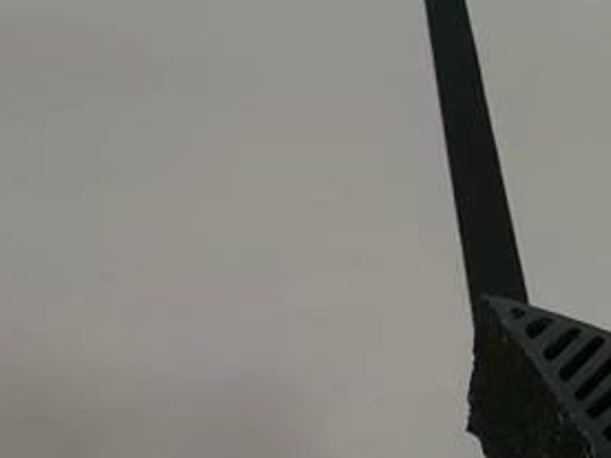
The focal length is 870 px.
Of the surface at 525,12 and the surface at 12,113, the one sitting further away is the surface at 525,12.
Comparing how far the surface at 598,7 and the surface at 171,302 are from the camera, the farther is the surface at 598,7.
The surface at 52,361 is at a depth of 340 millimetres.
In camera coordinates, the surface at 441,38 has a depth of 518 millimetres.
The range from the camera to the surface at 567,200 is 425 millimetres.
The surface at 525,12 and the surface at 567,200 sit about 161 millimetres from each other.
